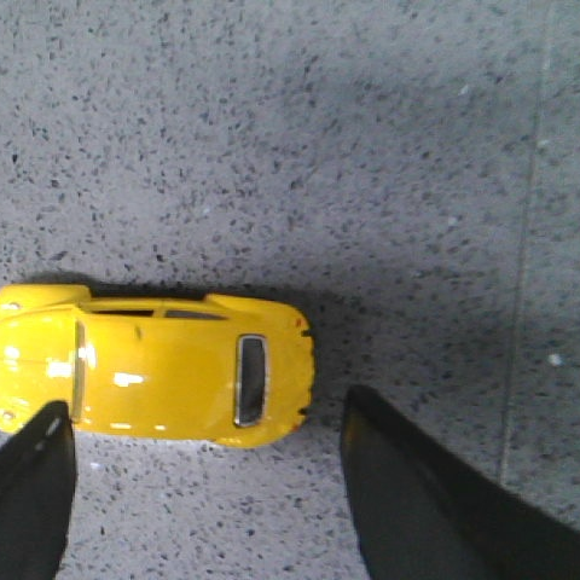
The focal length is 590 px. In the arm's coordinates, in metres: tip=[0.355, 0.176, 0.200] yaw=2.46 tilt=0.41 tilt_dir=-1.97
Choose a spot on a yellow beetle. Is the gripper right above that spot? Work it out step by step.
Yellow beetle: pixel (215, 367)
Spot straight below the gripper: (238, 394)
Gap right in the picture ≈ -0.006 m
Gap up in the picture ≈ 0.008 m
Picture right, in the arm's axes = (cos(yaw), sin(yaw)) = (cos(2.46), sin(2.46)) = (-0.777, 0.630)
Picture up, in the arm's axes = (-sin(yaw), cos(yaw)) = (-0.630, -0.777)
Move = gap right × picture right + gap up × picture up = -0.006 × (-0.777, 0.630) + 0.008 × (-0.630, -0.777) = (0.000, -0.010) m
New position = tip + move = (0.355, 0.176) + (0.000, -0.010) = (0.355, 0.166) m
Distance to move = √(0.000² + (-0.010)²) = 0.010 m
Lined up (within 0.02 m)? 0.010 < 0.02, so yes
